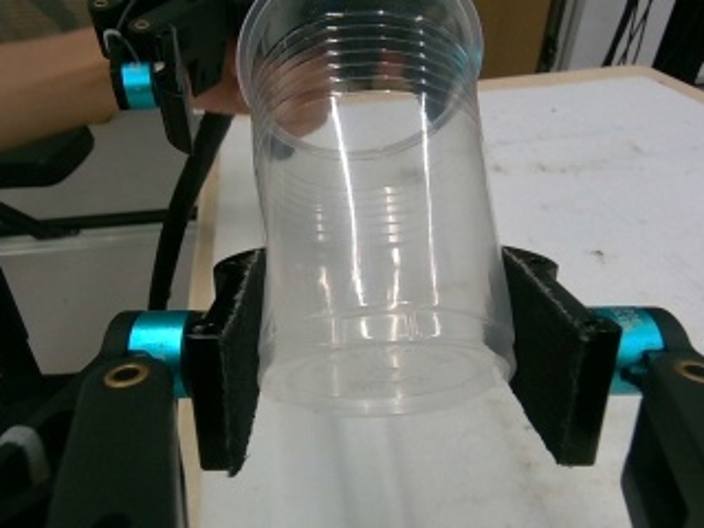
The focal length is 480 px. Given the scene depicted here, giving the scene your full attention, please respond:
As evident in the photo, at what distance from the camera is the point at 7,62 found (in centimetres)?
31.8

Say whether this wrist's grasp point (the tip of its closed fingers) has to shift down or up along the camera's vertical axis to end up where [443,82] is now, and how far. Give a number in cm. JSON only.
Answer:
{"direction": "up", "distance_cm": 4.6}

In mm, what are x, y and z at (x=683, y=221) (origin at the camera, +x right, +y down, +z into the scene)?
(238, -31, 353)

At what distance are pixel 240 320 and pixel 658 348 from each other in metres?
0.071

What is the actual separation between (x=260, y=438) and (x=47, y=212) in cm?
158.5

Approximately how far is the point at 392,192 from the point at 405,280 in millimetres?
17

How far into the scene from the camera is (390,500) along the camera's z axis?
20.3 centimetres

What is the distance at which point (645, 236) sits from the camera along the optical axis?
341mm

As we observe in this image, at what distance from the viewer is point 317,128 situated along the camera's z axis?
9.5 cm

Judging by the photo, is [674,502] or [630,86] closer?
[674,502]

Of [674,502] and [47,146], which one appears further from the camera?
[47,146]

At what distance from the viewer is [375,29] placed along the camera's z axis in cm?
9.8

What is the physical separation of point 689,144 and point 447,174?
0.459 metres

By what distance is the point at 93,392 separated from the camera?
6.3 centimetres

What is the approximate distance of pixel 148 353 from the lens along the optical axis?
0.252 ft

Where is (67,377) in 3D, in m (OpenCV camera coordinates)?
(-0.318, 0.126, 0.516)

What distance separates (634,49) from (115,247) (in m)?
1.444

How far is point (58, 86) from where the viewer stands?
324 mm

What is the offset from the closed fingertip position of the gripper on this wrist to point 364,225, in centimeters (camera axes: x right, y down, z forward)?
(-0.1, -1.4, -2.4)

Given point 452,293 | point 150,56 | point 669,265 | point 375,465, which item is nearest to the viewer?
point 452,293

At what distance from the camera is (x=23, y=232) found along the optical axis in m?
1.385

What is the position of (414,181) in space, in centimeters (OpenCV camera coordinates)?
(1.2, -1.6, 9.2)

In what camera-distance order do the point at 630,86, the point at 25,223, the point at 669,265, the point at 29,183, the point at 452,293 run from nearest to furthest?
the point at 452,293, the point at 669,265, the point at 29,183, the point at 630,86, the point at 25,223

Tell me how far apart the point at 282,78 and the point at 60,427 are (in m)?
0.080

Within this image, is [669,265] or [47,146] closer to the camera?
[669,265]

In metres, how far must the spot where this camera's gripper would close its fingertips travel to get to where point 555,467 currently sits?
0.156

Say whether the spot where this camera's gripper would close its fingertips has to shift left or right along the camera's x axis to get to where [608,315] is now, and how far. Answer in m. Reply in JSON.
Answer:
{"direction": "right", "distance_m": 0.040}
